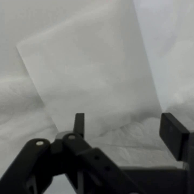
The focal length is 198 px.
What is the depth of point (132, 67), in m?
0.207
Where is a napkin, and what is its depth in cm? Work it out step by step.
Pixel: (86, 67)
Edge pixels: (71, 16), (109, 130)
Apparent size = sqrt((109 - 71)^2 + (130 - 16)^2) = 120 px
True size ≈ 13.0 cm
Depth = focal length * true size / apparent size = 198 * 13.0 / 120 = 21.4 cm
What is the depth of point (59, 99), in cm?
21.4
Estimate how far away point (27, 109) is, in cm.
21.5
